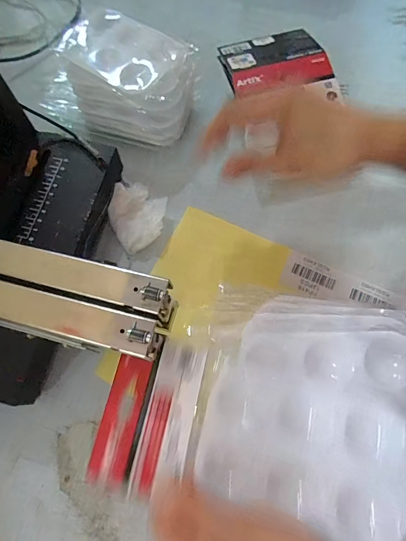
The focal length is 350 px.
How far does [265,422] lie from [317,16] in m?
0.510

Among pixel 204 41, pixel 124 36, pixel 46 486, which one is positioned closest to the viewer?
pixel 46 486

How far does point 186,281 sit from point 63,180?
15.9 centimetres

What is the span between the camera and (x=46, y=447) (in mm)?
301

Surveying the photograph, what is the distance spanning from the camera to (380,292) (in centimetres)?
35.0

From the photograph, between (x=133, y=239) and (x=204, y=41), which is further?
(x=204, y=41)

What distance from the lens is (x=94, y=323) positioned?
227 mm

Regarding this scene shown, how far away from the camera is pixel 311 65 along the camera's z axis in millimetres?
368

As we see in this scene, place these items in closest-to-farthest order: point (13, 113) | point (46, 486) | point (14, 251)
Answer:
point (14, 251) < point (46, 486) < point (13, 113)

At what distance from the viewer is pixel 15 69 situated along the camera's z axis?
0.451 meters

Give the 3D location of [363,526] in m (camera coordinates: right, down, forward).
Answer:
(0.089, 0.144, 0.197)

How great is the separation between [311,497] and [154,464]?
0.097 meters

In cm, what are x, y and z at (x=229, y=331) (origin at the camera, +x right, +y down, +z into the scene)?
(1.9, 4.7, 26.4)

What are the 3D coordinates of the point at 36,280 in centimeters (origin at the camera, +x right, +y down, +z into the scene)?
(-11.9, 0.8, 24.3)

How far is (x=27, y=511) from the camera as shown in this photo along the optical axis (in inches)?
11.09

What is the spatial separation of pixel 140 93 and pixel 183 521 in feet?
1.220

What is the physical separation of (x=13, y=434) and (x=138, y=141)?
0.325 metres

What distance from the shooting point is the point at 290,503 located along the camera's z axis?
0.668ft

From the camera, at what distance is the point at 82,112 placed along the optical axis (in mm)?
390

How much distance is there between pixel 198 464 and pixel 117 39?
41.1 cm

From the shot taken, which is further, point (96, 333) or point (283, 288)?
point (283, 288)

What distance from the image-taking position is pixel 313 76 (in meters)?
0.364

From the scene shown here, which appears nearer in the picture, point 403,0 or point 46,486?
point 46,486
